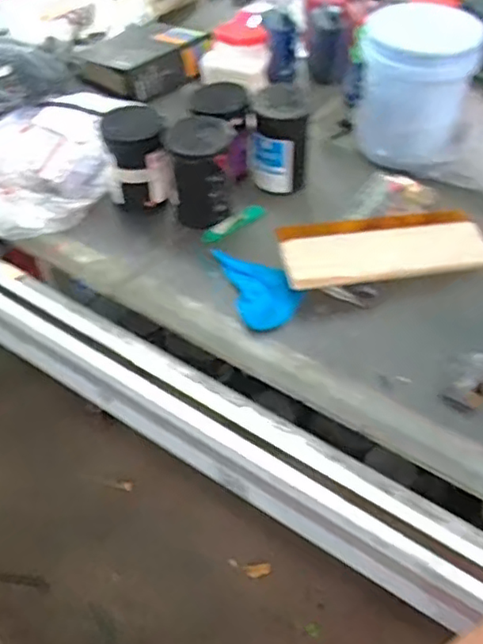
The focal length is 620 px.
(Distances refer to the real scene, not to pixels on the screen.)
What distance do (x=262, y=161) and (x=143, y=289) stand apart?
312mm

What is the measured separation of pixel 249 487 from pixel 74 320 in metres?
0.34

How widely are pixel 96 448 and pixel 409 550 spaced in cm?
107.1

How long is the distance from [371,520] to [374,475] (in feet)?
0.24

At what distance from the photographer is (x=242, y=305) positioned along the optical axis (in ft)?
3.03

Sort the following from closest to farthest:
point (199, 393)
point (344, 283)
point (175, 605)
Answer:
point (199, 393) < point (344, 283) < point (175, 605)

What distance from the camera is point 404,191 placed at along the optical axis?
3.390 feet

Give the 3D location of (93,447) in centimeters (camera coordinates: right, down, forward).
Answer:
(-37.2, 31.2, 159.1)

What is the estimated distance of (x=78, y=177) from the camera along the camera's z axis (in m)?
1.05

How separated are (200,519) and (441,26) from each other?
116.8 cm

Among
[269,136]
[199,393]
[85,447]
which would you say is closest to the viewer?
[199,393]

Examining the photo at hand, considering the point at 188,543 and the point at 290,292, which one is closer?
the point at 290,292

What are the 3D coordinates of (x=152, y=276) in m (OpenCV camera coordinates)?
(-0.137, -0.070, 0.959)

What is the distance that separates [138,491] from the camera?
154.4cm

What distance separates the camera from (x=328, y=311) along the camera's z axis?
92.2 cm

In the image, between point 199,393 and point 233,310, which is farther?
point 233,310

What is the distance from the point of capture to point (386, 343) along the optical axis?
865mm

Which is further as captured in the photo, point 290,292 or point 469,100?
point 469,100

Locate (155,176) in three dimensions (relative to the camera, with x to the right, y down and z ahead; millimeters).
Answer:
(-140, -237, 1004)

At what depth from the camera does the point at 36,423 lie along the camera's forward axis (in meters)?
1.62

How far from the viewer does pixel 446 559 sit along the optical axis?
657mm

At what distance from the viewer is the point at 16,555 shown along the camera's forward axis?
1.44 metres

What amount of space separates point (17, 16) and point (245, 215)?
0.75 m
